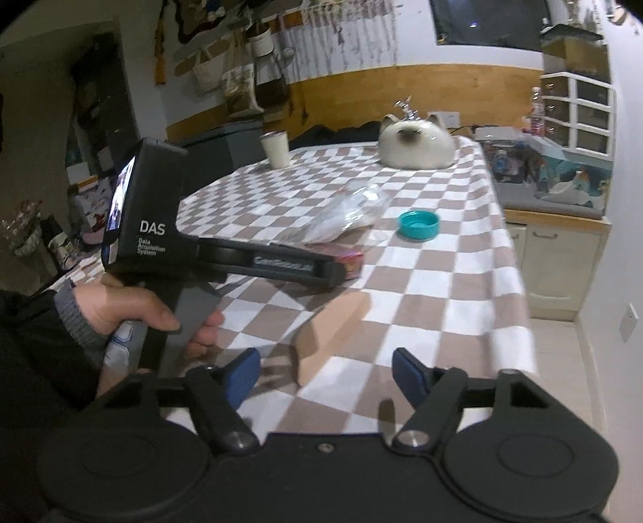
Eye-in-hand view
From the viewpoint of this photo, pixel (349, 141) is 54.3 inches away.
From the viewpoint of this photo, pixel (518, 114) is 44.7 inches away.
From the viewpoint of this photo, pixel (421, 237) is 12.9 inches away.
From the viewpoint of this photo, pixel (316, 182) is 23.9 inches away.
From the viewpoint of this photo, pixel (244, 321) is 10.1 inches away.
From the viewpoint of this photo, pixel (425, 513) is 1.4 inches away.
